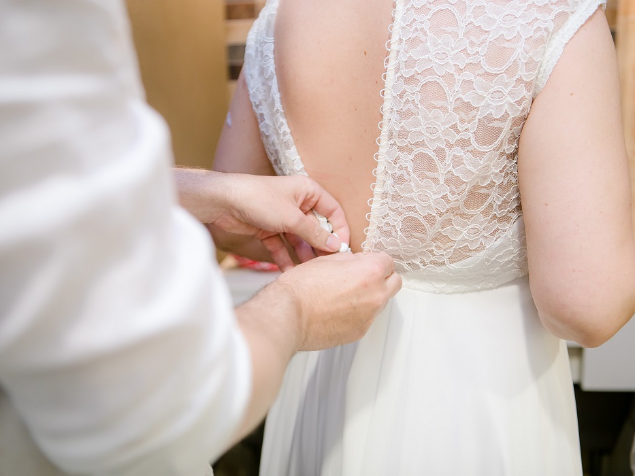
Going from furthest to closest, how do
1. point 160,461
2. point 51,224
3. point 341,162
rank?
point 341,162 > point 160,461 > point 51,224

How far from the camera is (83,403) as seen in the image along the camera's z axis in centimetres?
31

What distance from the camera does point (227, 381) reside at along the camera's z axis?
0.36 m

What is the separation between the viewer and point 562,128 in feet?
2.22

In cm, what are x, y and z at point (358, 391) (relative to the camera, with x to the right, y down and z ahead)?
(7, 25, 94)

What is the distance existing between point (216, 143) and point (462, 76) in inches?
74.7

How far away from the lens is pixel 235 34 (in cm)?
254

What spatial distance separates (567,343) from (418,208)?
122 centimetres

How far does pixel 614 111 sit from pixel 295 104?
0.43 meters

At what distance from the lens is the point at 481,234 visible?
0.84 meters

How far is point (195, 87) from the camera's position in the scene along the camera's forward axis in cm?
214

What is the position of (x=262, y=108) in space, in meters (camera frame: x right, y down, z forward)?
(-0.09, -0.21, 0.94)

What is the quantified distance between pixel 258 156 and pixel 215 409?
28.7 inches

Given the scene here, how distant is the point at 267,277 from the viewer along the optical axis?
6.70 feet

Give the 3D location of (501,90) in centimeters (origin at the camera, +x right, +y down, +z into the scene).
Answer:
(23, -18, 71)

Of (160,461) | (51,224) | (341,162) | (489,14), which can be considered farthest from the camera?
(341,162)

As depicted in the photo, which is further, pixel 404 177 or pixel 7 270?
pixel 404 177

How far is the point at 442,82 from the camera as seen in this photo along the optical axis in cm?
73

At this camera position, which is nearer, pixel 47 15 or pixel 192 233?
pixel 47 15

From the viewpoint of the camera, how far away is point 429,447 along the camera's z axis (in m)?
0.90

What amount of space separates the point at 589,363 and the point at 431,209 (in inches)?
52.1

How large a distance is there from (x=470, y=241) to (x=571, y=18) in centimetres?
32
